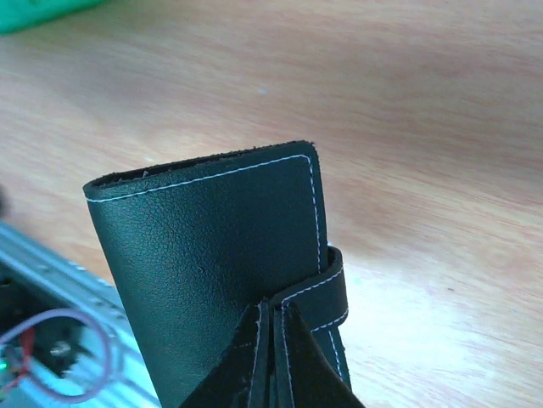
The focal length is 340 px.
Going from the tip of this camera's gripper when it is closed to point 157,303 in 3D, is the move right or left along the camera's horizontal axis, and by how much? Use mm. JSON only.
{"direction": "left", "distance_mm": 33}

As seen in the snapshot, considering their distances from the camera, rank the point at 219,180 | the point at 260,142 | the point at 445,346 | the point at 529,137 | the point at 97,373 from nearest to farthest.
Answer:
the point at 219,180 < the point at 529,137 < the point at 445,346 < the point at 260,142 < the point at 97,373

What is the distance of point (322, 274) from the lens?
10.1 cm

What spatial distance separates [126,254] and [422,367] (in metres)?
0.202

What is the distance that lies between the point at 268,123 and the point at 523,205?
0.535 ft

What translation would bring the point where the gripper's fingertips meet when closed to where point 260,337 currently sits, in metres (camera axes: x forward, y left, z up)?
(-0.024, 0.002, 0.005)

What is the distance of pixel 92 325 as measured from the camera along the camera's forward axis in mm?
314

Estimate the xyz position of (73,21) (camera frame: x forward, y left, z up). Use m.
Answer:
(0.310, 0.184, 0.169)

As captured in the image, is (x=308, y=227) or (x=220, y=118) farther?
(x=220, y=118)

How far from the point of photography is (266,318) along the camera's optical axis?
0.080 m

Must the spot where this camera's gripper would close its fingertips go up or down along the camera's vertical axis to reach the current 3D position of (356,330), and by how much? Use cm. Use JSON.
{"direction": "down", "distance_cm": 5.3}

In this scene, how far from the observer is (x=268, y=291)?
0.097 m

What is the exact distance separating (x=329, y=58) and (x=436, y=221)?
0.409ft

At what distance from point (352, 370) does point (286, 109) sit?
18.6 centimetres

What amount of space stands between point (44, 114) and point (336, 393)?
387 mm

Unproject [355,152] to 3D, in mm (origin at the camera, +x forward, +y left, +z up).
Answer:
(217, -57, 32)

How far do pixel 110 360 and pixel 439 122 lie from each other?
1.124ft

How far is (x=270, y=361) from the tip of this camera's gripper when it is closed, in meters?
0.025

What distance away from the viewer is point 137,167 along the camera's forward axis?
0.290 m

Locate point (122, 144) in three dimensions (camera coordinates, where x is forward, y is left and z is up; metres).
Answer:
(0.295, 0.130, 0.051)

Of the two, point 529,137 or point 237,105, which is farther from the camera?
point 237,105

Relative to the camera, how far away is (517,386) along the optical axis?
190 mm

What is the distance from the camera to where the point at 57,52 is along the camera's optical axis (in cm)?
32.1

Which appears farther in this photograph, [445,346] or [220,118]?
[220,118]

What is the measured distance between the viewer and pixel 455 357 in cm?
20.2

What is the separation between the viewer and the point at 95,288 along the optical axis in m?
0.324

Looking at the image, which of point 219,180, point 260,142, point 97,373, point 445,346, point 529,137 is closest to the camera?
point 219,180
